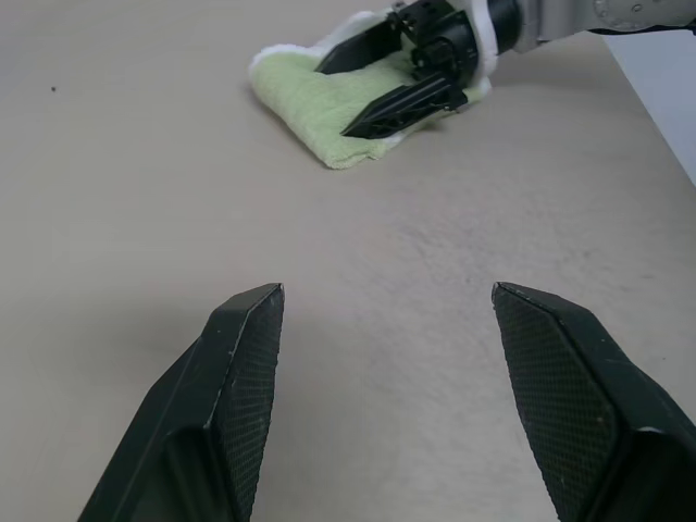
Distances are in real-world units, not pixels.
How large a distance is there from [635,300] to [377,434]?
5.83 inches

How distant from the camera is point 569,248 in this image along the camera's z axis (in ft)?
0.773

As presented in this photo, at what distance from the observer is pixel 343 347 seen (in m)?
0.195

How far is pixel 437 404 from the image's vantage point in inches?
7.07

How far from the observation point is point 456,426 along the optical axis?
0.174m

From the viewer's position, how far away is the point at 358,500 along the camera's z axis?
0.154 m

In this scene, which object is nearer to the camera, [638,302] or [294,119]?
[638,302]

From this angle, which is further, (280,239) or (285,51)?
(285,51)

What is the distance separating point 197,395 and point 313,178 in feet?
0.720

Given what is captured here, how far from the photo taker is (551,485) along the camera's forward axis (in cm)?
7.6

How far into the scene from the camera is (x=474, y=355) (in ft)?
0.639

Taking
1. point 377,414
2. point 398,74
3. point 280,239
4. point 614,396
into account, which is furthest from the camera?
point 398,74

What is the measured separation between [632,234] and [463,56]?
150 mm

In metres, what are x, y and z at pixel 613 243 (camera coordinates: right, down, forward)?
(0.149, -0.011, 0.238)

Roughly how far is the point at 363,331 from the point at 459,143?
0.163 metres

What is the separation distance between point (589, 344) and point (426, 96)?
236mm

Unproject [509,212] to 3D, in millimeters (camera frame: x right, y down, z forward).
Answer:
(96, -30, 254)

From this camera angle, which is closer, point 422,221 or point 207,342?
point 207,342

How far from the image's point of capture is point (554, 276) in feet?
0.732

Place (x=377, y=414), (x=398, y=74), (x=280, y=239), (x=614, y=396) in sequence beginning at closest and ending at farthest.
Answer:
(x=614, y=396)
(x=377, y=414)
(x=280, y=239)
(x=398, y=74)

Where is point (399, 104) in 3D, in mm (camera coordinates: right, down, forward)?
(33, -100, 271)

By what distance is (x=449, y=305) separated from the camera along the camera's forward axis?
0.694ft

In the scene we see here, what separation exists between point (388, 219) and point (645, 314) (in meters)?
0.139
